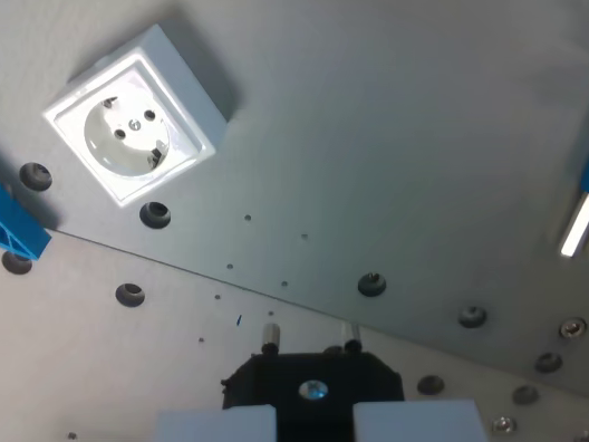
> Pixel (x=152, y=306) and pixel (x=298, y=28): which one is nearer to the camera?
pixel (x=298, y=28)
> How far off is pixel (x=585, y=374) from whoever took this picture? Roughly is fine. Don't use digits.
forty-six centimetres
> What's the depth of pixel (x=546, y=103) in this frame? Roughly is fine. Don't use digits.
thirty-eight centimetres
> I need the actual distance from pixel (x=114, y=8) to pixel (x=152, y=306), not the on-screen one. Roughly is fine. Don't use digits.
eighteen centimetres
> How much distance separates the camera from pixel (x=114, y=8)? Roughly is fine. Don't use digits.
thirty-five centimetres
